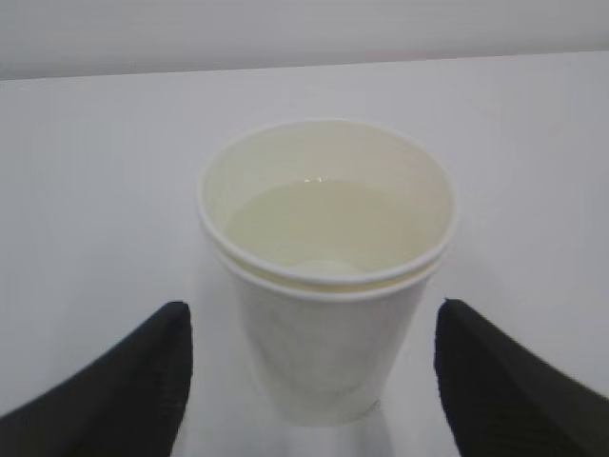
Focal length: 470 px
**What's the depth to pixel <507, 136>?
A: 32.6 cm B: 9.1 cm C: 17.3 cm D: 61.7 cm**
A

**Pixel <29, 337> and pixel <458, 129>: which of them is farther from the lens?
A: pixel <458, 129> B: pixel <29, 337>**
A

**What's the length of the vector from pixel <516, 121> to pixel <537, 102>?
A: 2.4 cm B: 7.0 cm C: 4.1 cm**
C

**Tell me the distance between the camera and pixel <216, 371>.
A: 33.5 cm B: 18.6 cm C: 5.7 cm D: 10.3 cm**
B

**Along the viewing direction, how far away is pixel <537, 102>?
A: 36.7 cm B: 74.4 cm C: 52.2 cm**
A

**What's the depth of pixel <488, 188> in this frame?
A: 28.0 cm B: 13.7 cm**
A

**Tell me the distance between the camera and pixel <516, 121>.
A: 34.3 cm B: 73.2 cm C: 333.9 cm D: 156.4 cm**
A

**How distant is pixel <216, 371> from pixel <488, 188>?
A: 10.1 cm B: 18.9 cm C: 66.2 cm D: 35.3 cm**
B

